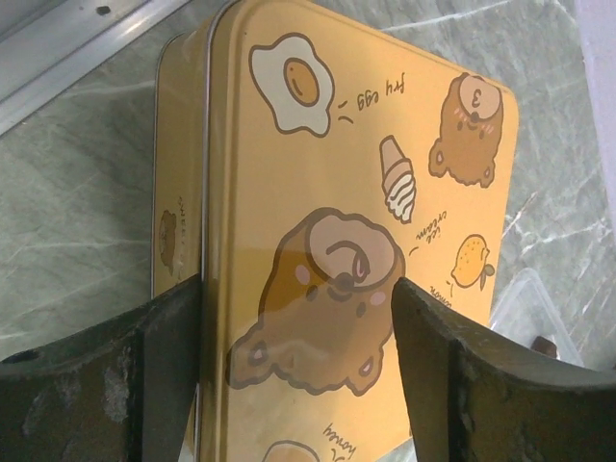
The spot at pixel 238,300 is how far from the camera?
(A) 7.3 cm (B) 12.3 cm
Answer:
(B) 12.3 cm
What is the distance between the spot at pixel 337,238 and the spot at pixel 460,376, measured point to point?
(A) 7.4 cm (B) 5.0 cm
Answer:
(A) 7.4 cm
Could you estimate how far the spot at pixel 337,238 is from the camera?
(A) 7.3 cm (B) 3.8 cm (C) 14.3 cm
Answer:
(C) 14.3 cm
Give me the depth of the spot at pixel 611,22.
(A) 66.2 cm (B) 18.8 cm (C) 124.4 cm (D) 35.3 cm
Answer:
(D) 35.3 cm
